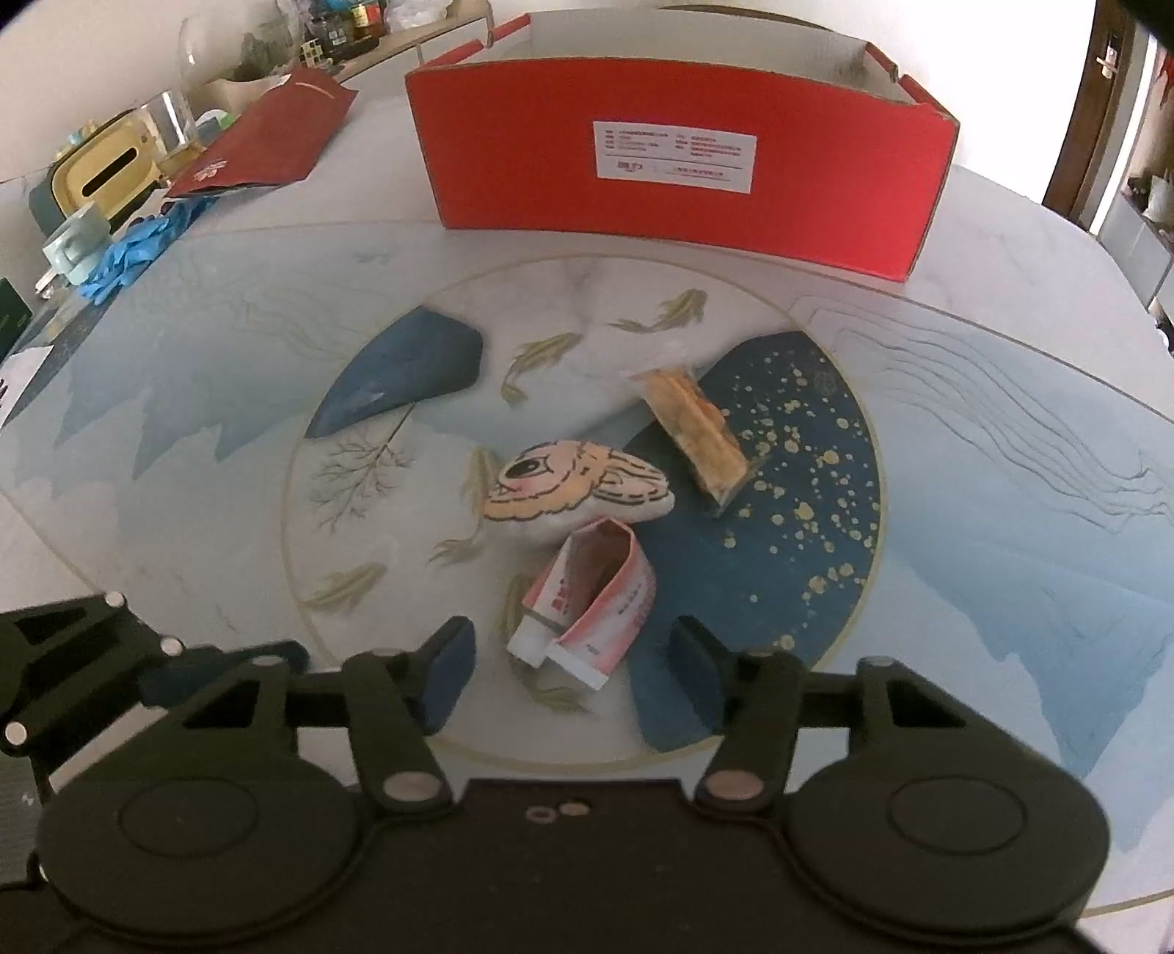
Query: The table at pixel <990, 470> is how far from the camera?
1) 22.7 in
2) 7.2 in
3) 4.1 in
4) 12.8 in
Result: 2) 7.2 in
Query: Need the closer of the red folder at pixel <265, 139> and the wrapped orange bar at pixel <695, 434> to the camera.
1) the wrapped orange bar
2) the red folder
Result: 1) the wrapped orange bar
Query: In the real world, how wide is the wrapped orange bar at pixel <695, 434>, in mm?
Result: 21 mm
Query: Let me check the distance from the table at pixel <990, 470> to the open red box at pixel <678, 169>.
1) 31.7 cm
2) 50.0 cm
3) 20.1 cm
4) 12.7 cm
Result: 3) 20.1 cm
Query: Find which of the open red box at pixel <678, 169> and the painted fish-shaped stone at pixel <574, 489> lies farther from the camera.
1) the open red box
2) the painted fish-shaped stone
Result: 1) the open red box
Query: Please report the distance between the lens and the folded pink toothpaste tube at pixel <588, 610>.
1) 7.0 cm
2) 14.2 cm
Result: 2) 14.2 cm
